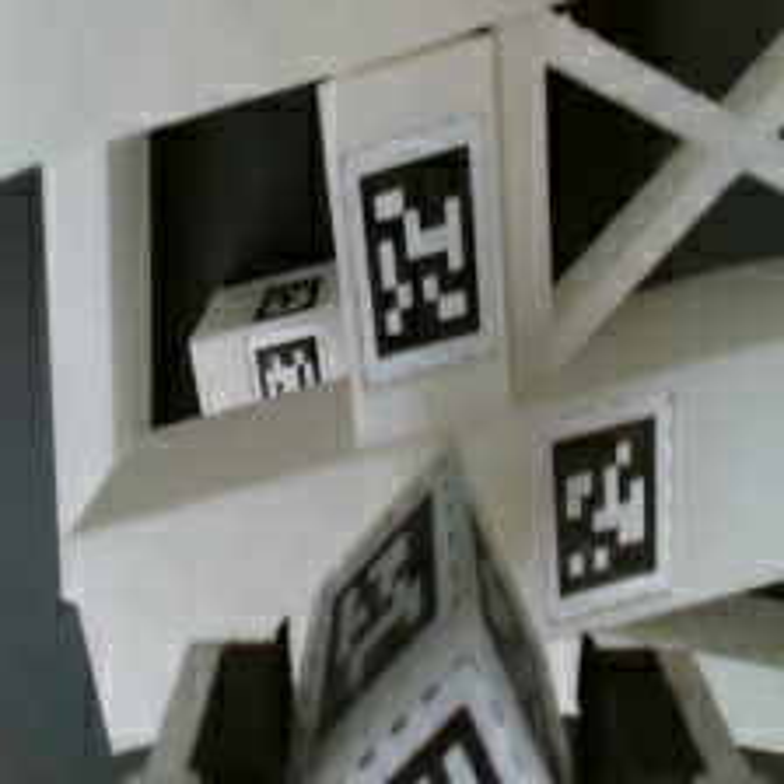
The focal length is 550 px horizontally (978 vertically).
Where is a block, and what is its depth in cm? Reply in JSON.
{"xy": [267, 337], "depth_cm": 16.9}
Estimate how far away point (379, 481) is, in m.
0.107
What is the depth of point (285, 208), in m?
0.193
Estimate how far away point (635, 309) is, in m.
0.123
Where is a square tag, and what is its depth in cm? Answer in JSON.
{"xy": [418, 204], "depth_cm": 9.8}
